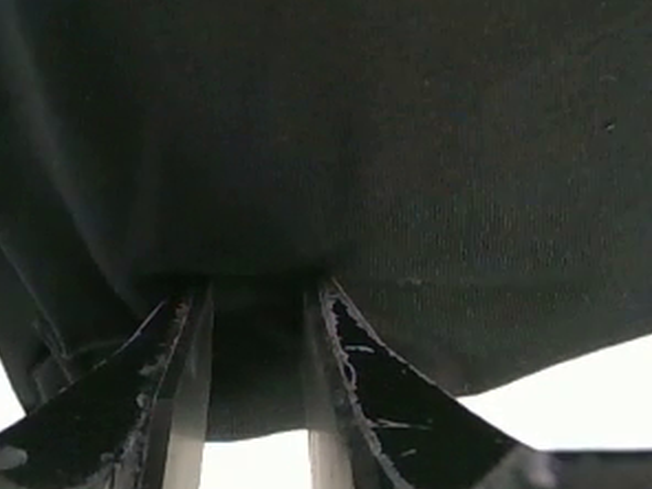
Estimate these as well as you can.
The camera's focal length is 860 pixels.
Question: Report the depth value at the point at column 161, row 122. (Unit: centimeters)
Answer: 12.2 centimetres.

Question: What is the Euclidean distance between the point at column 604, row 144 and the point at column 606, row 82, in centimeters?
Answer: 1.0 centimetres.

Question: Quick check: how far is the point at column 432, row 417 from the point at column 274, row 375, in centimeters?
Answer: 6.3 centimetres.

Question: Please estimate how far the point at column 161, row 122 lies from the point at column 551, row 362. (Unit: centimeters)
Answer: 9.0 centimetres.

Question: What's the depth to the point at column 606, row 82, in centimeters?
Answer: 13.3 centimetres.

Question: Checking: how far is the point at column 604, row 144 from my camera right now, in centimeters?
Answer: 13.8 centimetres.

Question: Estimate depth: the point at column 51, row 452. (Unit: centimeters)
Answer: 7.7 centimetres.

